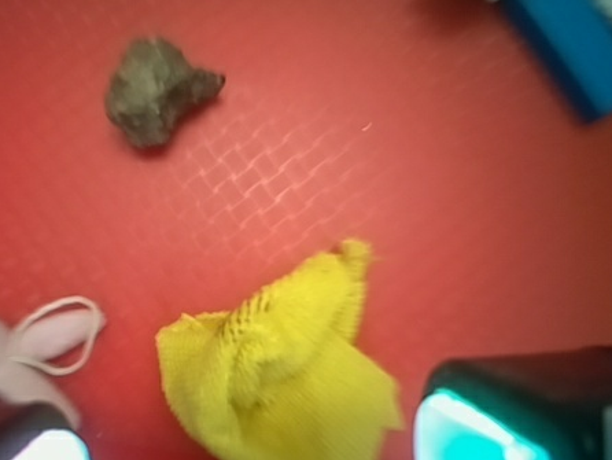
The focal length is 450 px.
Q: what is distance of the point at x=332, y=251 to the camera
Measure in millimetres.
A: Maybe 178 millimetres.
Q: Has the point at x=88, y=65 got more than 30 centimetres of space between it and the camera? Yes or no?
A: no
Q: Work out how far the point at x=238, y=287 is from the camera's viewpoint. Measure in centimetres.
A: Around 17.2 centimetres.
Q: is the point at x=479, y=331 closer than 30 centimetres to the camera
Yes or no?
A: yes
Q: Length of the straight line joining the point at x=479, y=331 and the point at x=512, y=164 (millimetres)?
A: That's roughly 70 millimetres.
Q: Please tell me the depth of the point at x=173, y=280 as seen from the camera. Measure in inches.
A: The point at x=173, y=280 sits about 6.7 inches away.
